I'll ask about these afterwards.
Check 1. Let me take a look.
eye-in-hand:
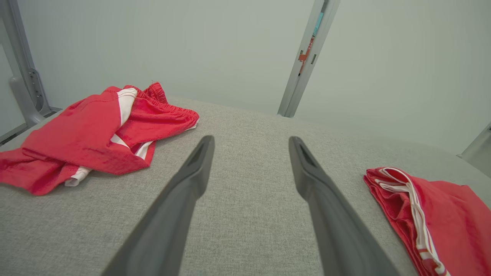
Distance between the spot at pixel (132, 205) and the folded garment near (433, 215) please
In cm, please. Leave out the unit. 36.6
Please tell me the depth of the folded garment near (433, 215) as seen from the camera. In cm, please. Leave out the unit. 23.0
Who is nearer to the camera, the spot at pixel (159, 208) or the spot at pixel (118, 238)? spot at pixel (159, 208)
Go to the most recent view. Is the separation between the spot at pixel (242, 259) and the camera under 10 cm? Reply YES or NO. NO.
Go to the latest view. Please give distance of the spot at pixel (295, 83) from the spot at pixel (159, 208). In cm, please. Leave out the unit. 73.9
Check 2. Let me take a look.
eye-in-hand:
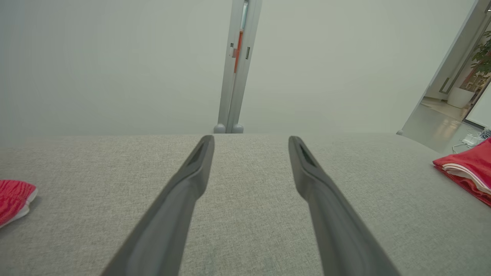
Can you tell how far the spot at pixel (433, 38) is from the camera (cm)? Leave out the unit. 76.3
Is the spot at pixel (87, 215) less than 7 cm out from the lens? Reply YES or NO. NO.
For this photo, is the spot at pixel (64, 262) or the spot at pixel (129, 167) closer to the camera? spot at pixel (64, 262)
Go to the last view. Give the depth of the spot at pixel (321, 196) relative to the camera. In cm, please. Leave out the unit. 6.9
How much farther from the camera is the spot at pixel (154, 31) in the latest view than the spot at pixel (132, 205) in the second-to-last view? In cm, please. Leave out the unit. 27.2
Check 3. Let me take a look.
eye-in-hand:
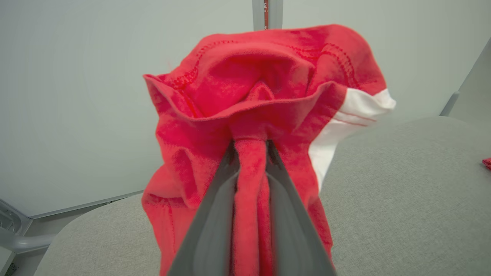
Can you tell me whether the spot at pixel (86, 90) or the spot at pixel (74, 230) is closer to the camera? spot at pixel (74, 230)
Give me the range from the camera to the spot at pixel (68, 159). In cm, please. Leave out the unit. 59.2
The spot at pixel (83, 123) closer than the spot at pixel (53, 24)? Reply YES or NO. NO.
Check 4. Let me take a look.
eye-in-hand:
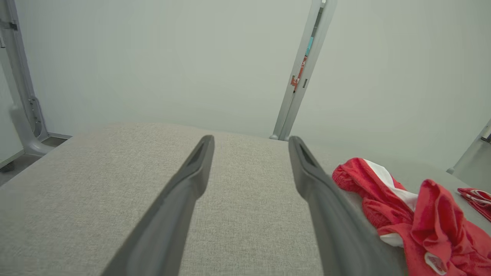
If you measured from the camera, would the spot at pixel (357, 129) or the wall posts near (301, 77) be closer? wall posts near (301, 77)
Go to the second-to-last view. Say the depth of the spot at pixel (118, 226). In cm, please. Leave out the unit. 33.7
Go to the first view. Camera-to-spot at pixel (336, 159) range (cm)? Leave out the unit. 34.2
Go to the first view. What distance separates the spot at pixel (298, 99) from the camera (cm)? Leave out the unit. 76.7
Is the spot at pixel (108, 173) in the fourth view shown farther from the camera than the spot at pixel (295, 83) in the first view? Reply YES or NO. NO.
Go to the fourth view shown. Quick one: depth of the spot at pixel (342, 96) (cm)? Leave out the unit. 75.6
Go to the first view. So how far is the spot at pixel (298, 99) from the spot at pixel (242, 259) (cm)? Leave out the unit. 67.9
